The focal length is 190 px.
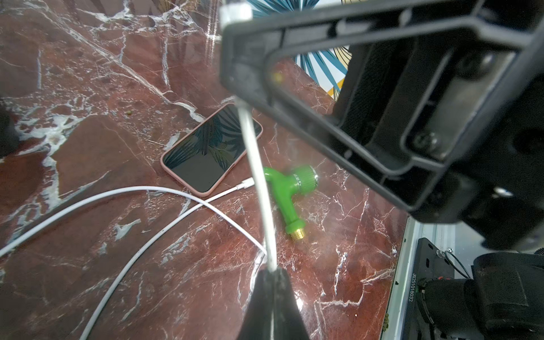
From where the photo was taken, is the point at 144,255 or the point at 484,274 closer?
the point at 144,255

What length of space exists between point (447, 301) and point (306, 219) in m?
0.206

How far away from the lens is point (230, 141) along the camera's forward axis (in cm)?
28.4

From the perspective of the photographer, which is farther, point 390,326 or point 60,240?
point 390,326

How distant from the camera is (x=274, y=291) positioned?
76 mm

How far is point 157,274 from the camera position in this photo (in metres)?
0.191

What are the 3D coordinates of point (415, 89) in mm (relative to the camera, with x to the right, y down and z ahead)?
(46, -24, 61)

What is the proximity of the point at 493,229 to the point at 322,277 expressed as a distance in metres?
0.225

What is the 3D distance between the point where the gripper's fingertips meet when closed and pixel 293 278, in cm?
16.5

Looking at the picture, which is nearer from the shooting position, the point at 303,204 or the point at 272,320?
the point at 272,320

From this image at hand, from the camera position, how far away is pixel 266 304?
0.228 feet

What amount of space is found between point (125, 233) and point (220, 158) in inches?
5.11

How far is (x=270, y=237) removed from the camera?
0.085m

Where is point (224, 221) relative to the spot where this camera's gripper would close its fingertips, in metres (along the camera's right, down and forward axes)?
(-0.059, 0.011, 0.143)

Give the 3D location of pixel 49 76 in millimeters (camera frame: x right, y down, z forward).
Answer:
(-278, -108, 239)

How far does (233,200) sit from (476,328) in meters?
0.327

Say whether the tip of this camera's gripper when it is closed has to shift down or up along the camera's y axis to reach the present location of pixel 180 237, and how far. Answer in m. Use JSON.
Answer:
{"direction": "down", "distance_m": 0.021}

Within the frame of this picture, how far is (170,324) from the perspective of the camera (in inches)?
7.00

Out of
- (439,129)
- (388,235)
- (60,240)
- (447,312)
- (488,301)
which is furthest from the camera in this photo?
(388,235)

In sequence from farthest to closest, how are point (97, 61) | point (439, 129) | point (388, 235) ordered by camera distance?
point (388, 235), point (97, 61), point (439, 129)

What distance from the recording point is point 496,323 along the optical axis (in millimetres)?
201

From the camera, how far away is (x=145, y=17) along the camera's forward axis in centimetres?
34.9

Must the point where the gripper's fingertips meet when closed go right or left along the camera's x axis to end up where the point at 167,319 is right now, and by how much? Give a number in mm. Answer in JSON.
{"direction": "left", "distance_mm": 98}

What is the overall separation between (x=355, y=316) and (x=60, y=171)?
37.7cm

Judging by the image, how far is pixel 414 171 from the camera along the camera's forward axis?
0.068 meters

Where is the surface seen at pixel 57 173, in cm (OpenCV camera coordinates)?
(-22.3, 0.5, 19.8)

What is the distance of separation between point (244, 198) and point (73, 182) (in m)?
0.183
